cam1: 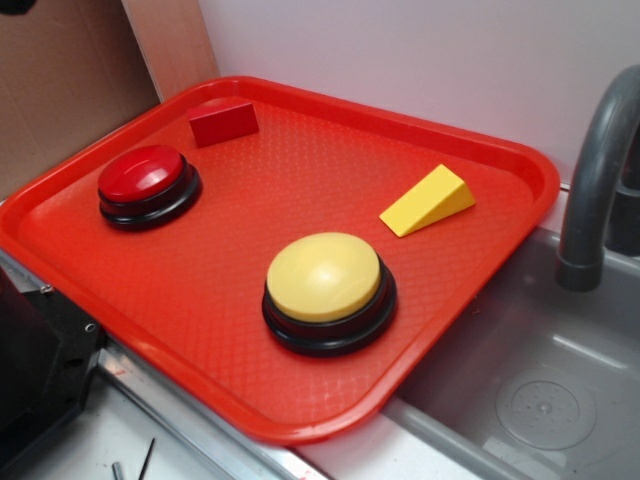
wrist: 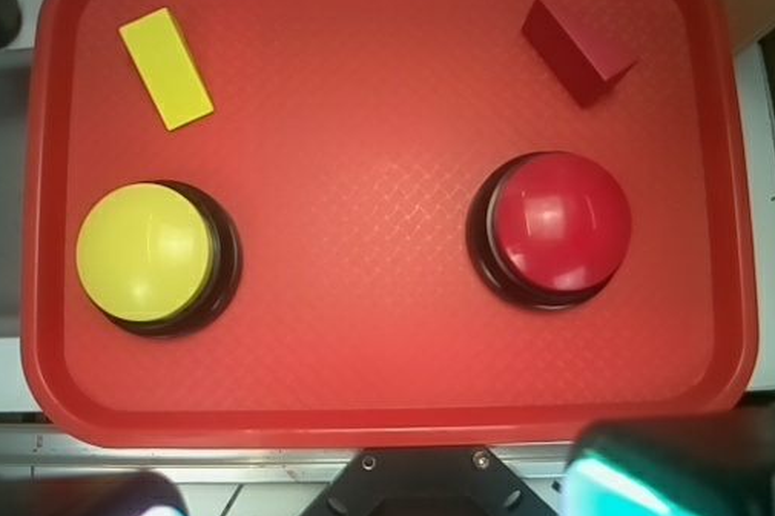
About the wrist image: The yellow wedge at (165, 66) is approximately 32 mm in width.
